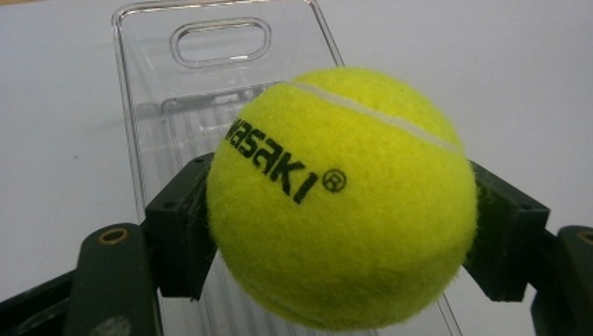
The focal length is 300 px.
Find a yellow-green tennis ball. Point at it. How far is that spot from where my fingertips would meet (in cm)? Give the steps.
Where the fingertips would meet: at (323, 173), depth ≈ 11.2 cm
Yellow-green tennis ball: at (340, 195), depth ≈ 4.4 cm
Forward = object depth - fingertip depth = 4.4 - 11.2 = -6.8 cm
Right of the fingertips ≈ -0.4 cm
Down from the fingertips ≈ 0.2 cm
Straight-line distance = √(forward² + right² + down²) = √((-6.8)² + (-0.4)² + 0.2²) = 6.8 cm
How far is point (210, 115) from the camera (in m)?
0.215
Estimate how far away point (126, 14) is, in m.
0.140
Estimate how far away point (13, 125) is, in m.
0.195
